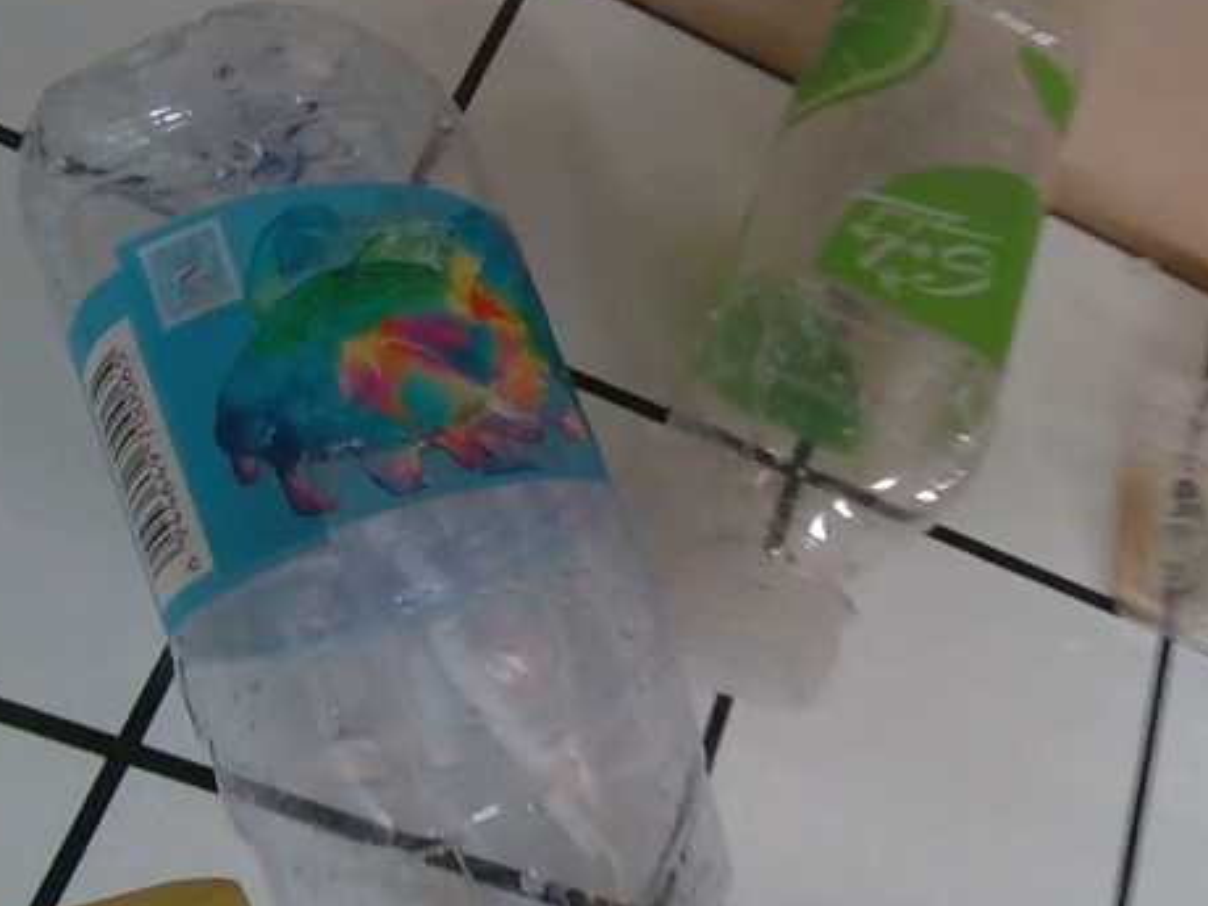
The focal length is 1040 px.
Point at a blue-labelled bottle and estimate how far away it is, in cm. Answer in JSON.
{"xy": [363, 576], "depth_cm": 13.5}
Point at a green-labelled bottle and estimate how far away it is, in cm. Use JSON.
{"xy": [878, 316], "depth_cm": 18.1}
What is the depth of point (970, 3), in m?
0.208
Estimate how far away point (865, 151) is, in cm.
18.9
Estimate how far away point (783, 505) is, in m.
0.180
